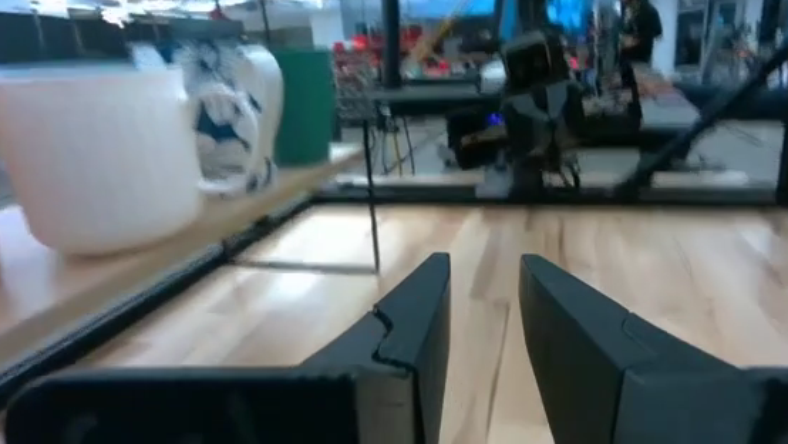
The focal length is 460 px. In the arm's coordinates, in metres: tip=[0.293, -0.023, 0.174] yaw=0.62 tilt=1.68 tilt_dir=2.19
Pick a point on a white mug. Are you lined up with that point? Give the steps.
White mug: at (96, 135)
Going straight down, the gripper lands: below the picture
Error right in the picture ≈ -0.170 m
Error up in the picture ≈ 0.106 m
Picture right, in the arm's axes = (cos(yaw), sin(yaw)) = (cos(0.62), sin(0.62)) = (0.814, 0.581)
Picture up, in the arm's axes = (-sin(yaw), cos(yaw)) = (-0.581, 0.814)
Move = error right · picture right + error up · picture up = -0.170 · (0.814, 0.581) + 0.106 · (-0.581, 0.814) = (-0.200, -0.012) m
Goal = tip + move = (0.293, -0.023) + (-0.200, -0.012) = (0.093, -0.035) m
Length of the move = √((-0.200)² + (-0.012)²) = 0.200 m
Lined up (within 0.02 m)? 0.200 ≥ 0.02, so no
